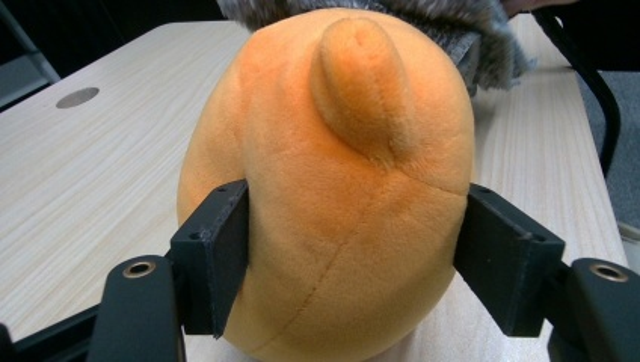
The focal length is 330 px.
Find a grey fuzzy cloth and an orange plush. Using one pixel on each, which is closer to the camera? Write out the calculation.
Grey fuzzy cloth: at (462, 24), depth ≈ 16.7 cm
Orange plush: at (337, 121), depth ≈ 7.3 cm
Compare the depths: 7.3 < 16.7
Answer: orange plush
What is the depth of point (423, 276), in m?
0.083
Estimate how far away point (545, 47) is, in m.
0.319
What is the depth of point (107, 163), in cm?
28.3
